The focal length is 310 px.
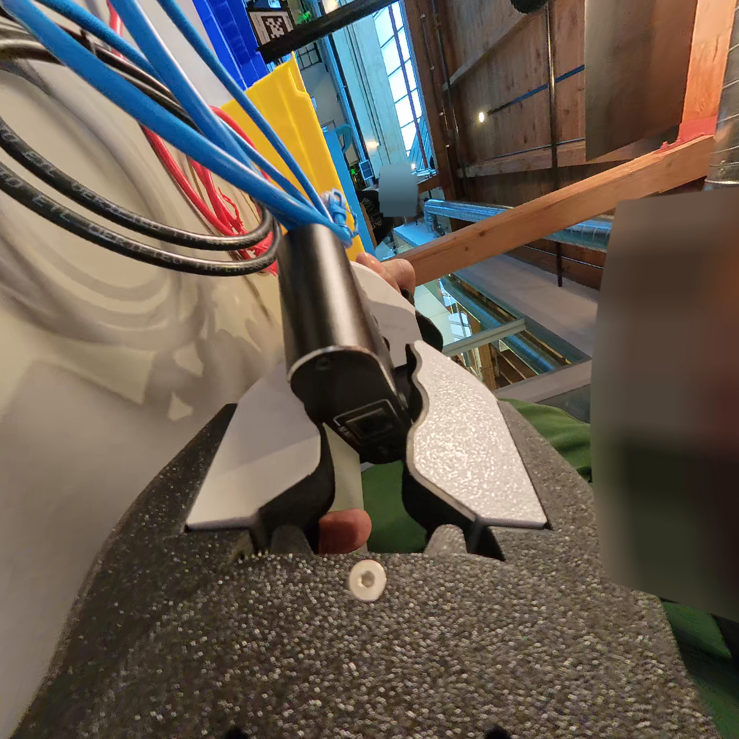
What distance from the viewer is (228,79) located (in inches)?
5.03

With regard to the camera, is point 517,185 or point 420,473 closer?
point 420,473

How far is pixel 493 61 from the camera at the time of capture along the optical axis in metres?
3.920

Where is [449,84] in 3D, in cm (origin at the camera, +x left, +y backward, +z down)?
(-120.3, -464.7, -427.8)

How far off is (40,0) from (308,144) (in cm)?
28.9

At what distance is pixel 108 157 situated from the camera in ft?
0.481

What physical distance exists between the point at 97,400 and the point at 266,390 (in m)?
0.056

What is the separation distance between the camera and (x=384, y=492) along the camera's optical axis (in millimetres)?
366

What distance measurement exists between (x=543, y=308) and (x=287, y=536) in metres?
3.805

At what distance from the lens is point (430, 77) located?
16.391 ft

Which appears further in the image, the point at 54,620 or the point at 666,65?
the point at 666,65

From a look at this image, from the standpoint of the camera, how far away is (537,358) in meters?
3.640

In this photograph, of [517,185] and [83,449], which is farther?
[517,185]

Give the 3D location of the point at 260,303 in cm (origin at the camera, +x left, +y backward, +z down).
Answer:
(9.5, -27.1, -5.7)

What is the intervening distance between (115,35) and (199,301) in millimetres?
107

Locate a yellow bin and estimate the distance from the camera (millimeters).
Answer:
(296, 132), 341 millimeters

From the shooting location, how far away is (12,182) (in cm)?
7.8

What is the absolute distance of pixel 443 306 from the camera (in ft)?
16.315
